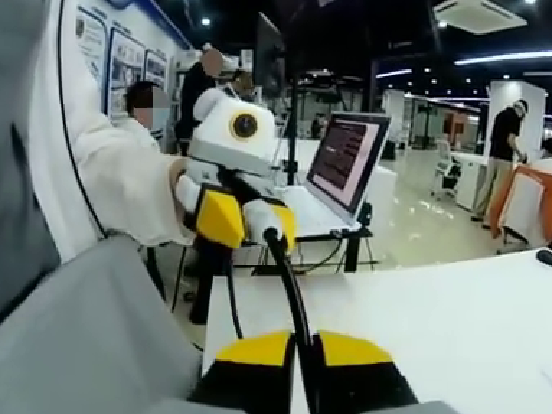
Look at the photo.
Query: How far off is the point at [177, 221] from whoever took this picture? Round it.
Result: 32 cm
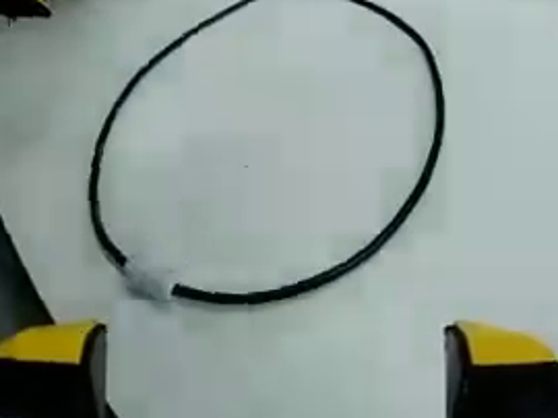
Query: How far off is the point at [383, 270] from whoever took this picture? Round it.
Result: 24 cm
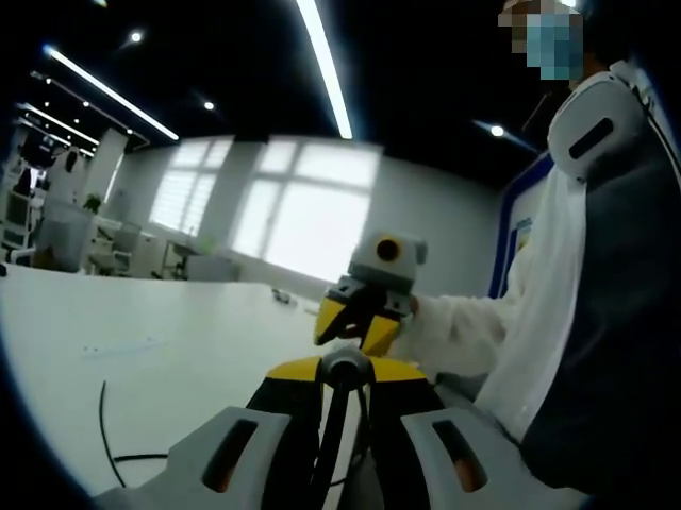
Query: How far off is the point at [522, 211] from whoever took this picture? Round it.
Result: 158 cm
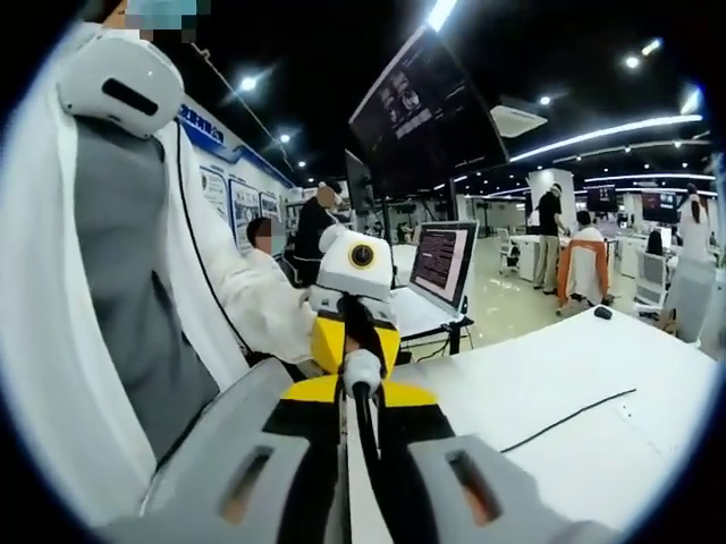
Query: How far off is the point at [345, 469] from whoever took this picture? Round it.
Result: 32 cm
